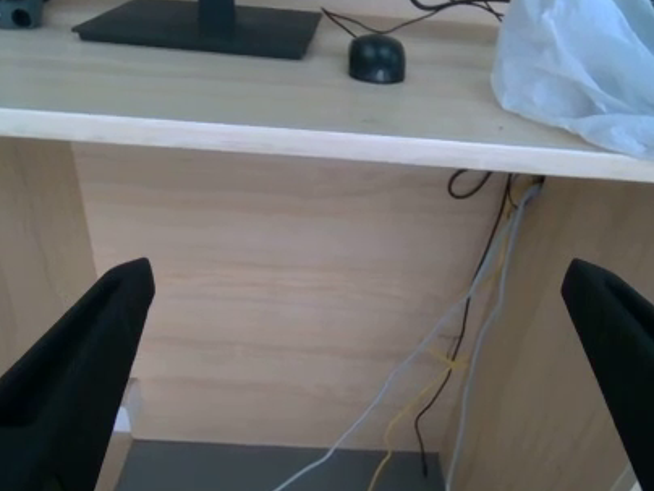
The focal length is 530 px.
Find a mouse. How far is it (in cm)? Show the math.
Location: (376, 49)
Edge pixels: (348, 59), (405, 59)
Size in pixels = 405 - 348 = 57 px
Physical size ≈ 5.0 cm
Depth = focal length * physical size / size in pixels = 530 * 5.0 / 57 = 46.5 cm
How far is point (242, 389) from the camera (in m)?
1.169
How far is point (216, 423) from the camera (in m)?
1.246
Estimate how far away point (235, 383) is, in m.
1.155
